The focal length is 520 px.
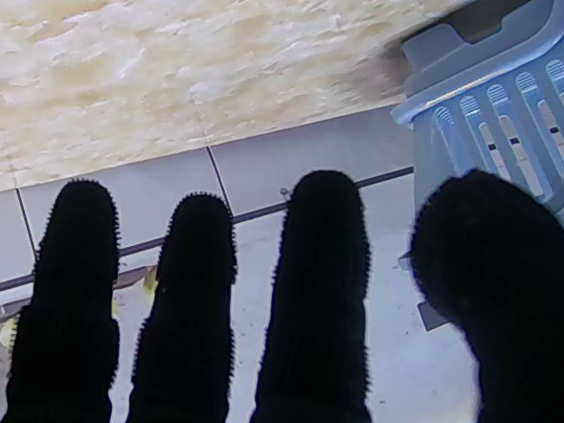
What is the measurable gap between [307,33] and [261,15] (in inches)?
2.73

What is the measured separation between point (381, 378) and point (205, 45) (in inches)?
19.17

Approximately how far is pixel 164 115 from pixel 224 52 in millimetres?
107

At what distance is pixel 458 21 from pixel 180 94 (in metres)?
0.252

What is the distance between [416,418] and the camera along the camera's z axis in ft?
2.306

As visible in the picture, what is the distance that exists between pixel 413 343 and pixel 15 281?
0.493 metres

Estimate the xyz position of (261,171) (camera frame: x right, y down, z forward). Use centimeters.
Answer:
(-2.9, -5.0, 67.4)

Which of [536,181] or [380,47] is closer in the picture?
[536,181]

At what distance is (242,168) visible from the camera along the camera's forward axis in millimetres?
662

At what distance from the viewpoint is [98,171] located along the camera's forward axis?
1.855 feet

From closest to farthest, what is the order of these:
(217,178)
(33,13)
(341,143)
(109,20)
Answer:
(33,13) → (109,20) → (217,178) → (341,143)

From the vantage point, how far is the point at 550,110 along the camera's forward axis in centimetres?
44.5

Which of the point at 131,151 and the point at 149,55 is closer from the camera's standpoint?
the point at 149,55

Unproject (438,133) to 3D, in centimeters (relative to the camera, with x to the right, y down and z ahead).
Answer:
(12.8, -6.7, 49.2)

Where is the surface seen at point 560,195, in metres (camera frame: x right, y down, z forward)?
(0.200, -0.012, 0.446)

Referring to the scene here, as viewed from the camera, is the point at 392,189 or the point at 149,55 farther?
the point at 392,189

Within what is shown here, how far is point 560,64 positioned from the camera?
434 mm

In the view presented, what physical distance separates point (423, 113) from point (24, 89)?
0.343 metres

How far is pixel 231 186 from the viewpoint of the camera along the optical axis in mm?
648

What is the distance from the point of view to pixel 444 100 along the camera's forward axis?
489 millimetres

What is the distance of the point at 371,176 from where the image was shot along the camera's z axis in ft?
2.459

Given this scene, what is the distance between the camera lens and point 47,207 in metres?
0.523

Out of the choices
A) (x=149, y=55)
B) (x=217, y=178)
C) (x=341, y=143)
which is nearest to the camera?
(x=149, y=55)
